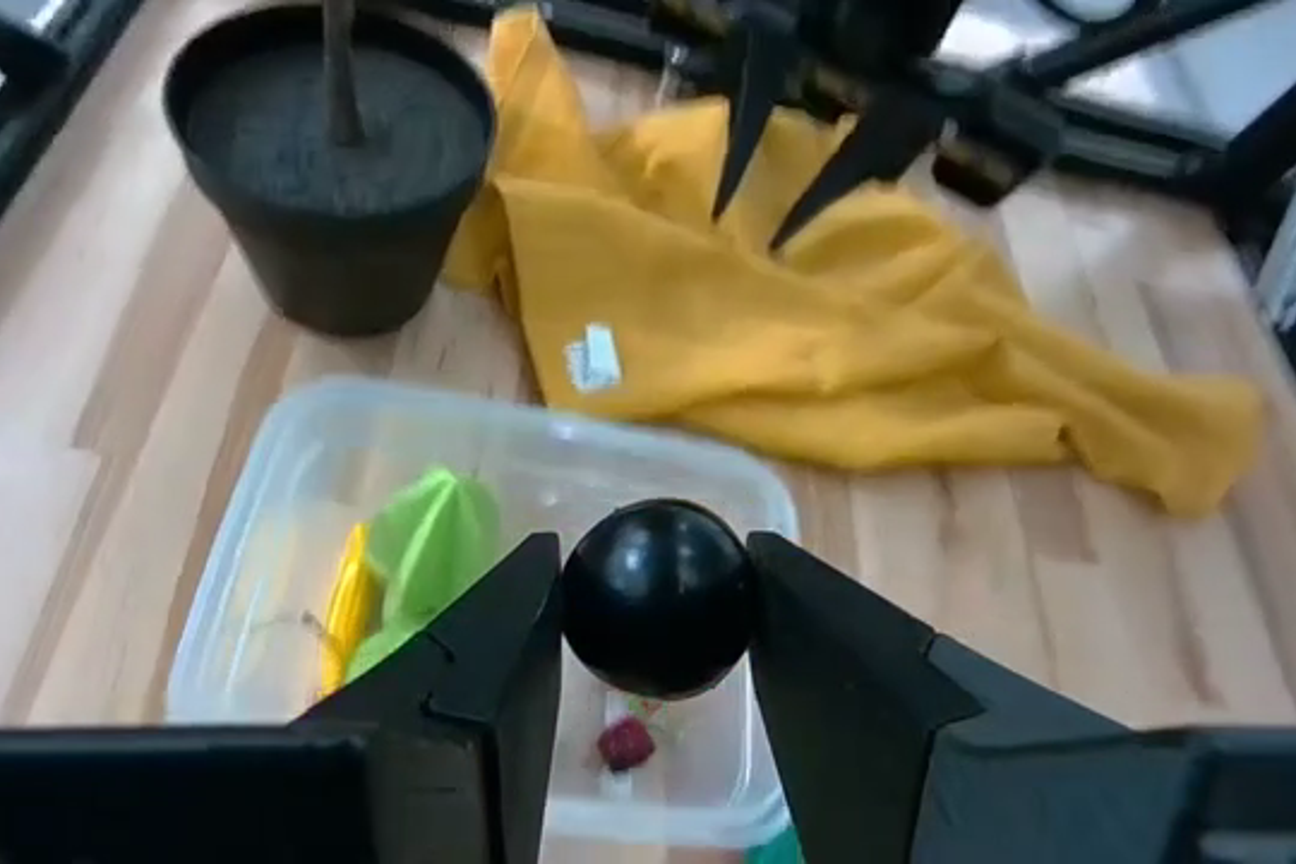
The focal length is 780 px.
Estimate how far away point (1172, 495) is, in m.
0.399
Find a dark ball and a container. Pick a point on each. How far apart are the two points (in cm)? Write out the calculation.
Dark ball: pixel (656, 572), depth ≈ 9.4 cm
Container: pixel (358, 433), depth ≈ 26.3 cm
Offset in the image plane ≈ 8.9 cm
Depth offset = 26.3 - 9.4 = 16.9 cm
Straight-line distance = √(offset in the image plane² + depth offset²) = √(8.9² + 16.9²) = 19.1 cm
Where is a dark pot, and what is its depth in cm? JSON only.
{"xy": [346, 265], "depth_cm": 29.6}
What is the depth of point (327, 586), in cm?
28.9
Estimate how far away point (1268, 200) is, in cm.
54.1
